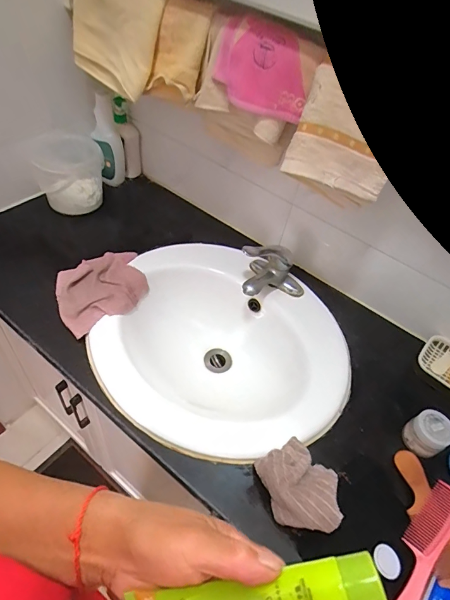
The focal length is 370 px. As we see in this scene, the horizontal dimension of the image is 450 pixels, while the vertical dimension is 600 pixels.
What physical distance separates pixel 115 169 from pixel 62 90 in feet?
0.65

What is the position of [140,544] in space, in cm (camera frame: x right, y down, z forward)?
(-5.2, 14.9, 22.8)

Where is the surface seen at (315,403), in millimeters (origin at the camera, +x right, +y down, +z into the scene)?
(150, 173, 621)

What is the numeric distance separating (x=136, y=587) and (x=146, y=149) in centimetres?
92.1

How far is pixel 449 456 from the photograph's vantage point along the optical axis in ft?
1.98

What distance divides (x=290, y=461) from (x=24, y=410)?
1.15m

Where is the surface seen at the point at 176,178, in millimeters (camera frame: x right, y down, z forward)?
(-124, -313, 961)

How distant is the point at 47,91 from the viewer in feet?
2.74

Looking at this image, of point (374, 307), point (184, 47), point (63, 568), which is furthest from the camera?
point (374, 307)

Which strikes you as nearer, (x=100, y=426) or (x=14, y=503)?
(x=14, y=503)

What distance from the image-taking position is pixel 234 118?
0.63 m

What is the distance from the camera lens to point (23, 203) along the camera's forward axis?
87.7 centimetres

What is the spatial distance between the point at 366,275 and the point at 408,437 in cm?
32.3

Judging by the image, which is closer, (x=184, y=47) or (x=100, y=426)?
(x=184, y=47)

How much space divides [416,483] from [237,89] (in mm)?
656

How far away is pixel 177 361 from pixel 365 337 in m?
0.40

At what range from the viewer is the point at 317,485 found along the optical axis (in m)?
0.50

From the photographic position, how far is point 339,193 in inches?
21.85

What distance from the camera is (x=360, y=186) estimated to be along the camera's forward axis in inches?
21.36

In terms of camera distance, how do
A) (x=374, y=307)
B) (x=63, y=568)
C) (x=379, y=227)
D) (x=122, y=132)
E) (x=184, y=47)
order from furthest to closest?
1. (x=122, y=132)
2. (x=374, y=307)
3. (x=379, y=227)
4. (x=184, y=47)
5. (x=63, y=568)

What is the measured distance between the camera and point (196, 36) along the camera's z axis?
587 millimetres

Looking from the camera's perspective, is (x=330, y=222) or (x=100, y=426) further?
(x=100, y=426)

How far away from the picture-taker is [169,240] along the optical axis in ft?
2.82
